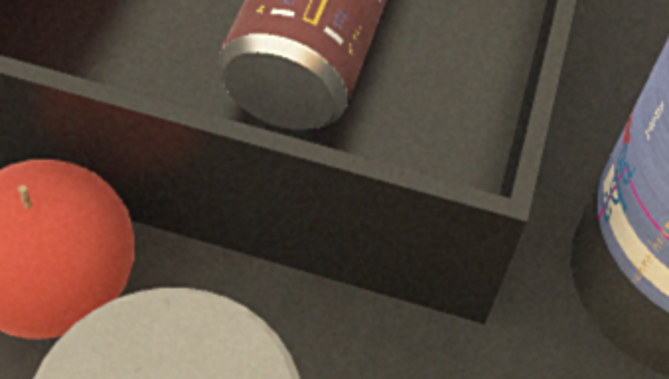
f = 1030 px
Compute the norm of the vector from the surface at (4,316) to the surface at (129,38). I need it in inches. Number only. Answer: 5.9
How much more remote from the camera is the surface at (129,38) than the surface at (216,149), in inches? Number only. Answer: 4.1
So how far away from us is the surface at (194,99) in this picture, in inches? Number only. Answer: 16.7
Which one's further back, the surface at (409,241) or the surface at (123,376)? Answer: surface at (409,241)
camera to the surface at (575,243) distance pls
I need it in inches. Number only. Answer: 15.5
